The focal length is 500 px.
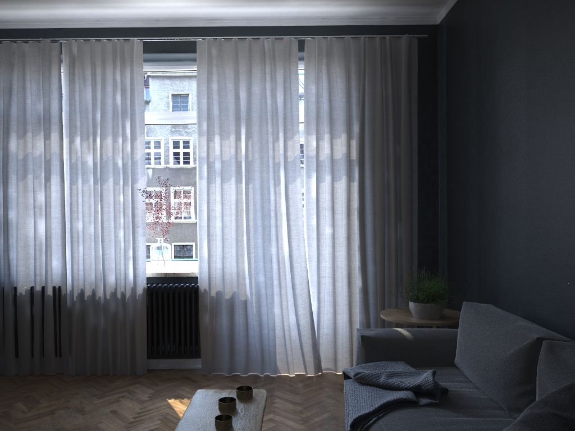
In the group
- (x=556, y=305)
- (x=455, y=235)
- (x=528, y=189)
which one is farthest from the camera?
(x=455, y=235)

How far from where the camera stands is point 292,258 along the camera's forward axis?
4.07 m

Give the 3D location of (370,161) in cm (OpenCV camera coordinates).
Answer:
(69, -51, 414)

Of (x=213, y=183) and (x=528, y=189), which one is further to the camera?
(x=213, y=183)

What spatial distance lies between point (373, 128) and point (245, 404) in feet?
9.02

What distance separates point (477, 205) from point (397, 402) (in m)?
1.69

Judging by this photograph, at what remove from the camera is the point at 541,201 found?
2.60 meters

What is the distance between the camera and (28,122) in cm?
415

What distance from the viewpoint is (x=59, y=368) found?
419 centimetres

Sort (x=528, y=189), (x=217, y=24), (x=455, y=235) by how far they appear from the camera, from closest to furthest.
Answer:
(x=528, y=189) → (x=455, y=235) → (x=217, y=24)

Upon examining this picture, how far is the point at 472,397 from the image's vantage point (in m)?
2.40

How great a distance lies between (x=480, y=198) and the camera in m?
3.40

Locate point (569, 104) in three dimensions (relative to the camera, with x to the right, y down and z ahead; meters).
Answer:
(1.32, -0.56, 2.34)

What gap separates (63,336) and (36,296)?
0.40 m

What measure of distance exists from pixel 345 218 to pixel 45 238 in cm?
249

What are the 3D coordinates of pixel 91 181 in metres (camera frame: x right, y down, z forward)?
(-1.63, -0.35, 4.13)

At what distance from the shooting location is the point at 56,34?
428cm

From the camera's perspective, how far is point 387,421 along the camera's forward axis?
224 centimetres

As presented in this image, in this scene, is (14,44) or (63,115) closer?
(14,44)

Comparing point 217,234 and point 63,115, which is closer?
point 217,234

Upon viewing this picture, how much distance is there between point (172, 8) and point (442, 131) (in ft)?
8.02

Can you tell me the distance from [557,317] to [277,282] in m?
2.17

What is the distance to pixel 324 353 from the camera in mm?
4159
